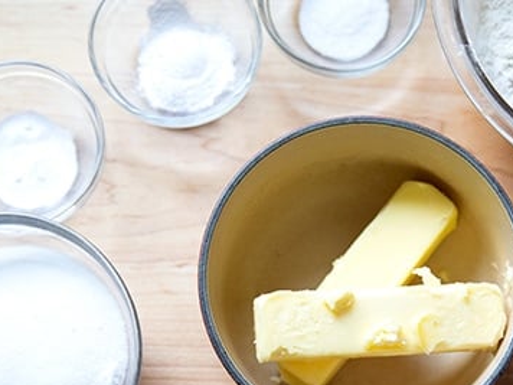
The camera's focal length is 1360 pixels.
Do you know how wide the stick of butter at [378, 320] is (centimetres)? 3.1
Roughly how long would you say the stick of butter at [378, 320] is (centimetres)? 11.5
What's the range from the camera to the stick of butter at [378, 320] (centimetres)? 62.5
